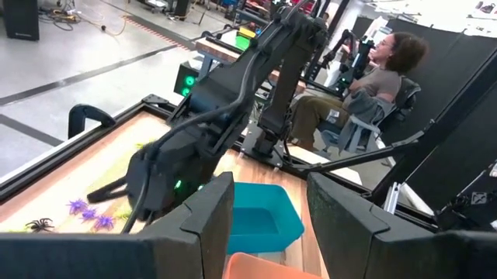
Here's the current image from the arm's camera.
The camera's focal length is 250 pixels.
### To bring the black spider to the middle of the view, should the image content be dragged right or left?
Right

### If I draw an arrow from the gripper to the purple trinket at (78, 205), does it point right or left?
Left

